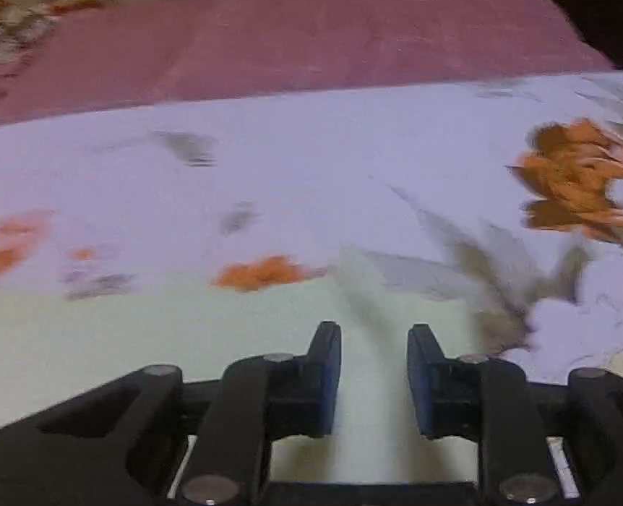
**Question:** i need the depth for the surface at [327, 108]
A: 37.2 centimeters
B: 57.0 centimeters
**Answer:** A

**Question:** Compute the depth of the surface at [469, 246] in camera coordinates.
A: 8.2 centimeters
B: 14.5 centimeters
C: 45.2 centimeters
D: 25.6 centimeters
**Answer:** D

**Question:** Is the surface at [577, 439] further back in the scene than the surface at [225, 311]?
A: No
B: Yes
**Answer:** A

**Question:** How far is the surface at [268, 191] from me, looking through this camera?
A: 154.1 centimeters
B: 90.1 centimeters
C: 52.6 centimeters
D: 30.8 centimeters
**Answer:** D

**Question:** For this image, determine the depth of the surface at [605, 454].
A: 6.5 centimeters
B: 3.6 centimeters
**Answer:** A

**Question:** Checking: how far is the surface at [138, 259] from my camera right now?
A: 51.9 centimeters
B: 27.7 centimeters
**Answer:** B

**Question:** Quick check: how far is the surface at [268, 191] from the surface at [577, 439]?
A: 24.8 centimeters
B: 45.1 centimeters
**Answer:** A

